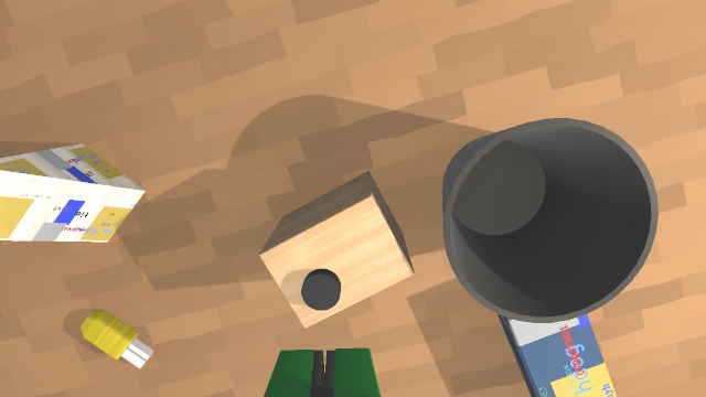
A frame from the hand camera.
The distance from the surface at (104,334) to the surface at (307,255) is 6.5 in.
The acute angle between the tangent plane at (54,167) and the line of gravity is 0 degrees.
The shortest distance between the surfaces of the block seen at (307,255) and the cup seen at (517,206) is 0.7 in.
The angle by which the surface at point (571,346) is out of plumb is 90 degrees.
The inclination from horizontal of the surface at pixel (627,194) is 80 degrees.
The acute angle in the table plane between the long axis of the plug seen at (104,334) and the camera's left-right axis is 39 degrees.
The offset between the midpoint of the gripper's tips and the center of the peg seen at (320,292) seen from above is 0.6 in.
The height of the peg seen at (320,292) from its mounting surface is 0.3 in.
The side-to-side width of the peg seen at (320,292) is 0.7 in.
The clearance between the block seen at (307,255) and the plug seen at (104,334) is 4.7 in.
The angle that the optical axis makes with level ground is 77 degrees.
